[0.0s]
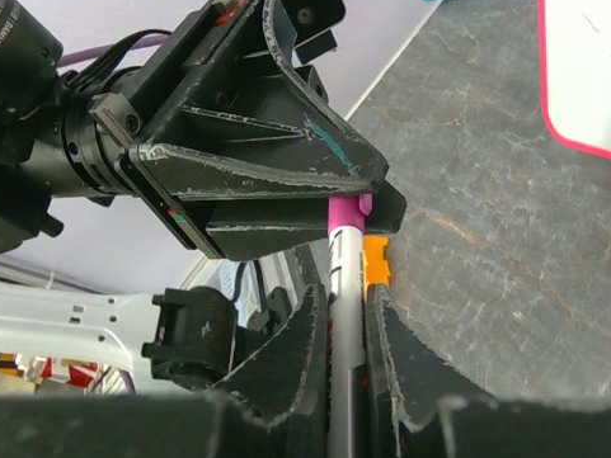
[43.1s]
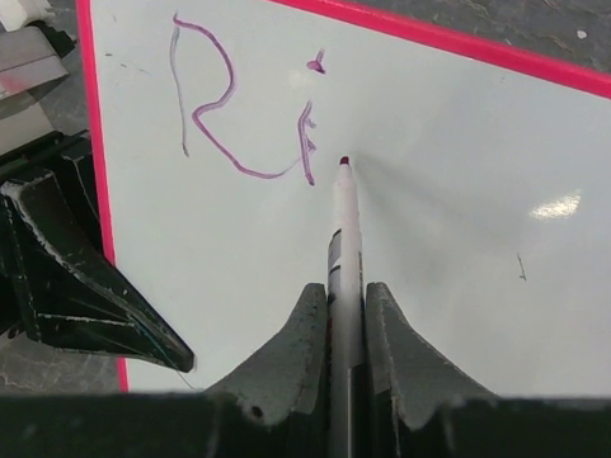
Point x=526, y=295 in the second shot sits 19.2 centimeters from the camera.
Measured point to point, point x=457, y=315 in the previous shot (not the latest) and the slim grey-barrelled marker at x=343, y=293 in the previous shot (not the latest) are 32.0 centimeters apart.
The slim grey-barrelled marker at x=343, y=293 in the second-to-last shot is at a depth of 13.0 centimeters.
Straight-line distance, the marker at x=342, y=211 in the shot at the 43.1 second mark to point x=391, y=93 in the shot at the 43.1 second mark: 4.6 centimeters.
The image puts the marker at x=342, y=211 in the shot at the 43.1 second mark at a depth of 16.2 centimeters.
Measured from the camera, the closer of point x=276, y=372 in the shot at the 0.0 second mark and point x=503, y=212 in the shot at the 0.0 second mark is point x=276, y=372 in the shot at the 0.0 second mark.
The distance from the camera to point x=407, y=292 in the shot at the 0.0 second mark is 48.1 centimeters.
